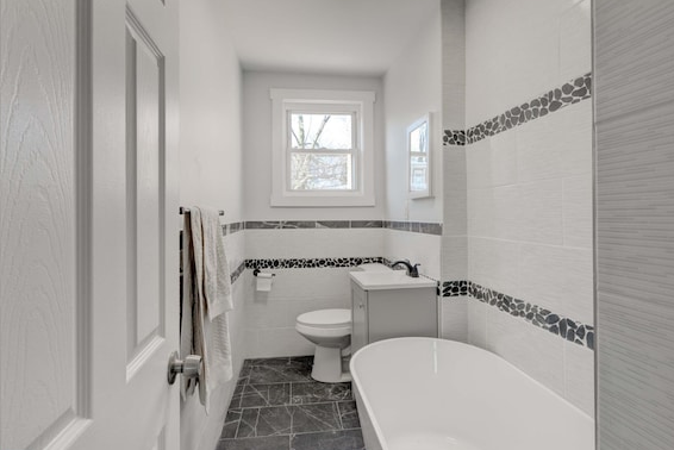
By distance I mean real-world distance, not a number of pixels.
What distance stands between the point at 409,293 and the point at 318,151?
1705 mm

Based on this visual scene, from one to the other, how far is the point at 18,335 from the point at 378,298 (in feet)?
6.08

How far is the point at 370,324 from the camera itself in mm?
2040

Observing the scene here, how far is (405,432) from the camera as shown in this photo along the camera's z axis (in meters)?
1.69

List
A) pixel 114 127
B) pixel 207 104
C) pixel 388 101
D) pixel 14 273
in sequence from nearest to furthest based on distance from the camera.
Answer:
pixel 14 273 → pixel 114 127 → pixel 207 104 → pixel 388 101

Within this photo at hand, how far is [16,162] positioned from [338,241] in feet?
9.30

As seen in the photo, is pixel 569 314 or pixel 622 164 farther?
pixel 569 314

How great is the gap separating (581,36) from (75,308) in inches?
64.2

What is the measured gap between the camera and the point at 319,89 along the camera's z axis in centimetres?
310

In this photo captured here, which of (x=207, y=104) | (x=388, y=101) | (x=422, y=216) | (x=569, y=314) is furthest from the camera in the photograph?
(x=388, y=101)

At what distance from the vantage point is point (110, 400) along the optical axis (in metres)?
0.47

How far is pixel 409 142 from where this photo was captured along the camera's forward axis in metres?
2.49

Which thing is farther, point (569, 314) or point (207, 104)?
point (207, 104)

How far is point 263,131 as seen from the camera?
3074 millimetres

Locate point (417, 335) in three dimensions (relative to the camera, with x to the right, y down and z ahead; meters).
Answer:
(0.49, 0.67, 2.07)

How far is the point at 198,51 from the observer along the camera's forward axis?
1582 millimetres

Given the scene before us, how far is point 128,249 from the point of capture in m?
0.55

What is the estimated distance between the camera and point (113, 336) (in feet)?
1.58

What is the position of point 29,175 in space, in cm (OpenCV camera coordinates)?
(-30, -5, 32)

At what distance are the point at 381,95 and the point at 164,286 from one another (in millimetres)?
2909

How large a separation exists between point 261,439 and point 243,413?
0.31 meters

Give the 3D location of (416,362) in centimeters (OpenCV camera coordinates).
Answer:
(44, 76, 188)

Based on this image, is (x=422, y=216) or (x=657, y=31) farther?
(x=422, y=216)
